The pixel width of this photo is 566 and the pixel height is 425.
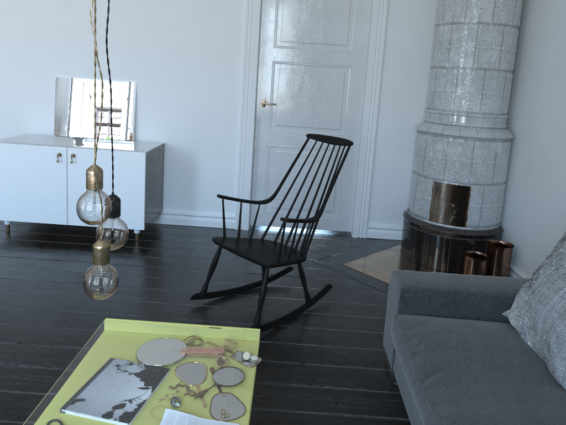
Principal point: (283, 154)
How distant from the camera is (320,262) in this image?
12.1 feet

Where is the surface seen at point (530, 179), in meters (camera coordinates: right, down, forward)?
(1.72, 0.17, 3.38)

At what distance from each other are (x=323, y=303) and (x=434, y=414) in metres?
1.48

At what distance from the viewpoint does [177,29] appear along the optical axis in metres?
4.09

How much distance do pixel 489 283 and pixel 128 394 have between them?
8.43 meters

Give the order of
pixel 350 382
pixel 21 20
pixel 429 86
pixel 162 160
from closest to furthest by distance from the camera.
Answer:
pixel 350 382, pixel 429 86, pixel 21 20, pixel 162 160

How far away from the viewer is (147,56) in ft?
13.6

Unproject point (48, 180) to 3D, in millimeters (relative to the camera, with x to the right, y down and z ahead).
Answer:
(-1803, 197, 3739)

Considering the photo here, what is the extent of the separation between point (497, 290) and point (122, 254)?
8.43ft

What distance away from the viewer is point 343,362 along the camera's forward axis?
2.39 meters

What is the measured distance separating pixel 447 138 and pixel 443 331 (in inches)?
74.0

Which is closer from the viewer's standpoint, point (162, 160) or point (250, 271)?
point (250, 271)

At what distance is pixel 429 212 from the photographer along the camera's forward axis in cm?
370

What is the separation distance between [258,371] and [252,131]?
7.43ft

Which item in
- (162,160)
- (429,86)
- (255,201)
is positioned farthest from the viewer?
(162,160)

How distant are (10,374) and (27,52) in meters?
2.89

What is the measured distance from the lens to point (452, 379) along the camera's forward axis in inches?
66.5

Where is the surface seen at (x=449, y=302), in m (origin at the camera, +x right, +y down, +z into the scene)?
(0.74, 0.66, 2.15)

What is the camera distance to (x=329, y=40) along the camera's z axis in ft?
13.6

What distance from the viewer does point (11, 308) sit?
2.70m

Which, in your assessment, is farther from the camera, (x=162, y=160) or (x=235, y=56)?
(x=162, y=160)

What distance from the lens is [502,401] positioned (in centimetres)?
156

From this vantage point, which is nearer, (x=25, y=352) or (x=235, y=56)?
(x=25, y=352)
